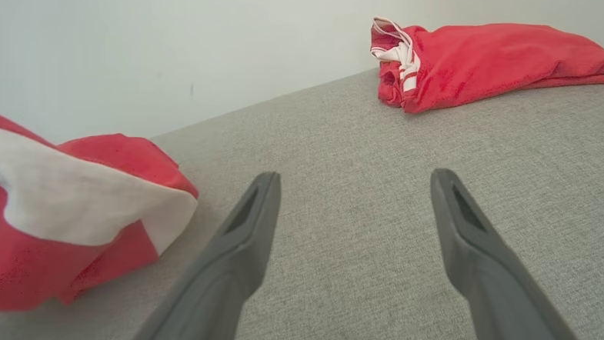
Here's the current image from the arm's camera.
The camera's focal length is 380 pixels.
Q: So which is further, the point at (x=494, y=127) or the point at (x=483, y=16)?
1. the point at (x=483, y=16)
2. the point at (x=494, y=127)
A: 1. the point at (x=483, y=16)
Q: When you look at this photo, can you tell me which of the two, the point at (x=422, y=163) or the point at (x=219, y=95), is positioned farther away from the camera that took it?
1. the point at (x=219, y=95)
2. the point at (x=422, y=163)
A: 1. the point at (x=219, y=95)
Q: Nearer to camera: the point at (x=356, y=214), or the point at (x=541, y=13)?
1. the point at (x=541, y=13)
2. the point at (x=356, y=214)
A: 2. the point at (x=356, y=214)
Q: What is the distance between the camera and the point at (x=477, y=138)?
1. 0.259 meters
2. 0.552 meters
3. 1.176 meters
4. 0.122 meters
A: 1. 0.259 meters
